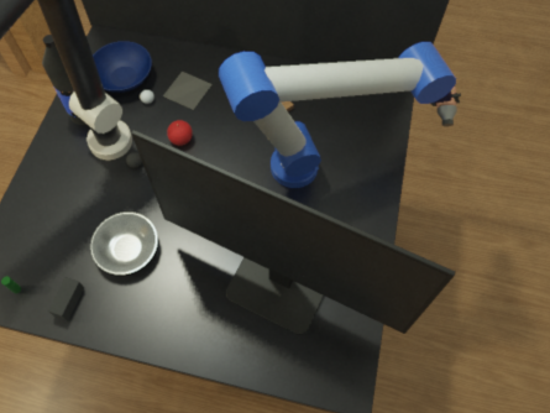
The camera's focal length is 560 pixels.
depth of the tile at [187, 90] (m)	1.67
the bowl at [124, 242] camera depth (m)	1.45
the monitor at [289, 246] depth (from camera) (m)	1.13
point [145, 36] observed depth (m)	1.77
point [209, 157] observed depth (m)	1.57
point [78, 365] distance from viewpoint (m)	2.13
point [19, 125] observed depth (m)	2.60
